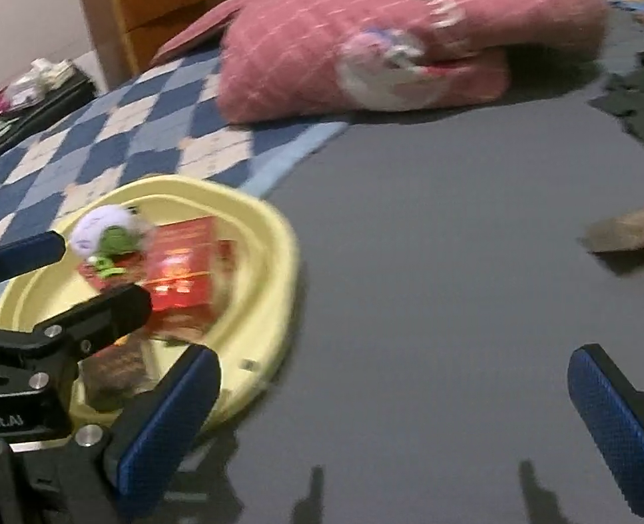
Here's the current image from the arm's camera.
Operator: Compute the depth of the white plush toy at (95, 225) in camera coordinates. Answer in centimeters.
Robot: ~32.1 centimeters
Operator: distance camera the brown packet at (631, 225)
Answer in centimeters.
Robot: ~22.7 centimeters
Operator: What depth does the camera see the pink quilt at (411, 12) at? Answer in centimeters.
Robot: ~36.9 centimeters
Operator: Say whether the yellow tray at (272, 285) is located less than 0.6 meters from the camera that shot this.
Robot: Yes
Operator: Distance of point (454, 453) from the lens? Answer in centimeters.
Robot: ~19.9 centimeters
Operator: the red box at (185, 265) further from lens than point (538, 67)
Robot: No
